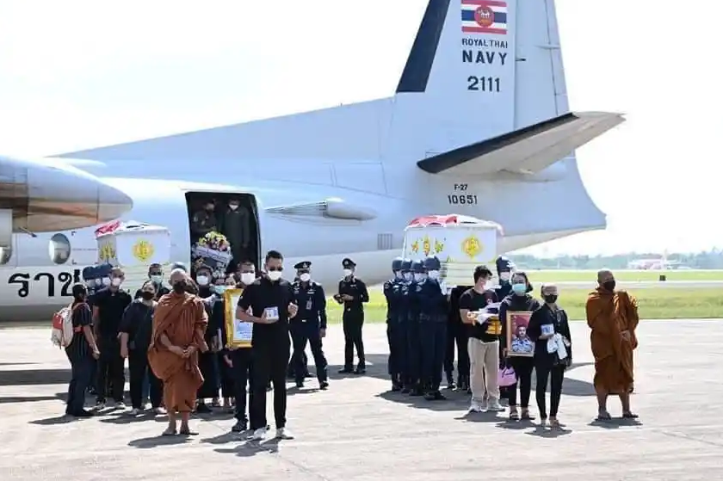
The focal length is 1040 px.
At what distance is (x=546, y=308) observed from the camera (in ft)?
34.5

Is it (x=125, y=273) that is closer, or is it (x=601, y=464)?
(x=601, y=464)

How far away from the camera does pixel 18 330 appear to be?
28808 millimetres

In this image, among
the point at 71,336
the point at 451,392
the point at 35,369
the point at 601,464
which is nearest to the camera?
the point at 601,464

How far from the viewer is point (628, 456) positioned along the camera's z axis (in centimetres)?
878

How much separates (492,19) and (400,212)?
4321 millimetres

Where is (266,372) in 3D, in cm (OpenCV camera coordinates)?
(-87, 121, 952)

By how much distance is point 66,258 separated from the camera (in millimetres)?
15521

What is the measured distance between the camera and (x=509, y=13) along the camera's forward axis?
1930 centimetres

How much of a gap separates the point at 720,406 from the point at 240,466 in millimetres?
6282

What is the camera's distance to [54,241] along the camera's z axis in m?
15.5

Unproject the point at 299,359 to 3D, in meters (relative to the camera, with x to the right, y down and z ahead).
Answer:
(-0.85, 1.62, 14.13)

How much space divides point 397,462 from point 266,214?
27.7 feet

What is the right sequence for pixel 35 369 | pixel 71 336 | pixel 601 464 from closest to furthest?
1. pixel 601 464
2. pixel 71 336
3. pixel 35 369

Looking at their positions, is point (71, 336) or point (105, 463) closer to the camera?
point (105, 463)

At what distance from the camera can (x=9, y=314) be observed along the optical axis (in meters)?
15.4

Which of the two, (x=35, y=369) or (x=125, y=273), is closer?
(x=125, y=273)

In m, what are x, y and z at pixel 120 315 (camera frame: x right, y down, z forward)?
(-2.82, 0.88, 12.10)

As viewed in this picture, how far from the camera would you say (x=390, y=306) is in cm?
1398

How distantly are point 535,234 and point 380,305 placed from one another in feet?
76.6

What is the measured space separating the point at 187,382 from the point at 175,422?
0.44 meters

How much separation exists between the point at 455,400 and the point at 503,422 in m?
1.92

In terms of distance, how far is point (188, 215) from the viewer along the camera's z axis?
52.5 feet
